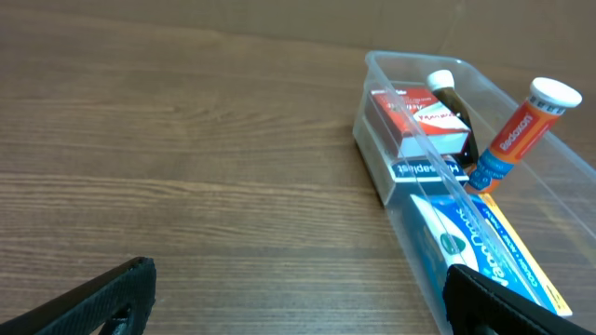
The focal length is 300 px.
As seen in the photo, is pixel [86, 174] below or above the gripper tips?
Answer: Above.
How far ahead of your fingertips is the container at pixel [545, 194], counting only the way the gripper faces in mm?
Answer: 158 mm.
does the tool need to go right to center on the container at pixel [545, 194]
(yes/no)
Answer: Yes.
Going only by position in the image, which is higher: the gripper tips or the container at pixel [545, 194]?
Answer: The container at pixel [545, 194].
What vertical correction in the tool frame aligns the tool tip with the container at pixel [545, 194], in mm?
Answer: Down by 65 mm.
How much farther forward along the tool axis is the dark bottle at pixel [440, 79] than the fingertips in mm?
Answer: 280 mm.
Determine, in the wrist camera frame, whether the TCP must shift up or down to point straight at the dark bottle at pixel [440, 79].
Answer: Up.
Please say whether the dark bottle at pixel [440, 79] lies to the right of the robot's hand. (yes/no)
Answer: Yes.
